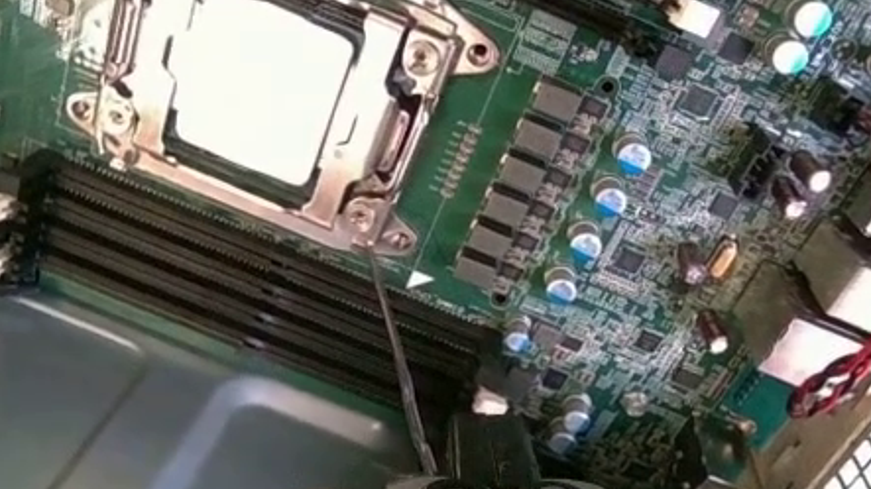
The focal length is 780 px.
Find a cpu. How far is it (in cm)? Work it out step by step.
Location: (268, 73)
Endpoints: (171, 51), (330, 113)
Size in the image = √((330 − 171)² + (113 − 51)²) = 171 px
Physical size ≈ 4.4 cm
Distance = focal length × physical size / size in the image = 780 × 4.4 / 171 = 20.1 cm
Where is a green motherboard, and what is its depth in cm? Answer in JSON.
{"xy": [626, 65], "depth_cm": 18.7}
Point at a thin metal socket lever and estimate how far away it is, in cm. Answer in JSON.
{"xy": [406, 376], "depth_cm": 22.6}
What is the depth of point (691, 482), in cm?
21.5
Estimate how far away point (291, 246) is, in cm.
22.2
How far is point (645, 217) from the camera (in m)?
0.20
